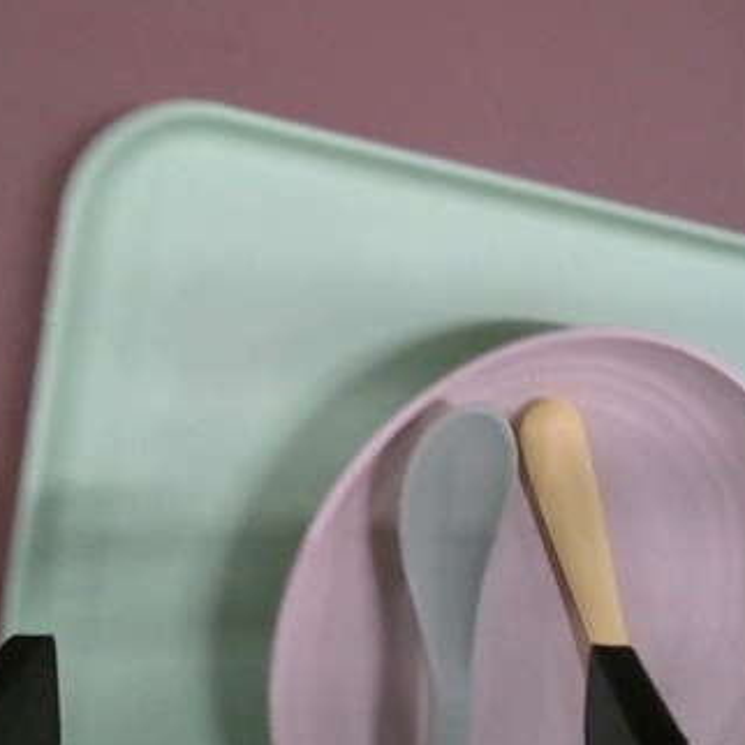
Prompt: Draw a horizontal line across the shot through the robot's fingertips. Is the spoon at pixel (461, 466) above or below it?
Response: above

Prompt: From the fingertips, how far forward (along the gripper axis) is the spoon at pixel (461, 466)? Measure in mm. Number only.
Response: 96

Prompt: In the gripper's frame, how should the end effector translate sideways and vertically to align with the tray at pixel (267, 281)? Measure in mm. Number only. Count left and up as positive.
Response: (21, 75)

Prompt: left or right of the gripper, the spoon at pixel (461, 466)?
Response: right

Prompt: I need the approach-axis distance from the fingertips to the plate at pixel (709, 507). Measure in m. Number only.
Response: 0.139

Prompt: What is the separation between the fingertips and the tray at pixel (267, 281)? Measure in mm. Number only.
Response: 120

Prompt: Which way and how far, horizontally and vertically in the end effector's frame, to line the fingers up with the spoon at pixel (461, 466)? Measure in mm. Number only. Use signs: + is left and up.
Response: (-34, 22)

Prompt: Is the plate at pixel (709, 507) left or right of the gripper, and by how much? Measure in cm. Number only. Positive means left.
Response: -12.1

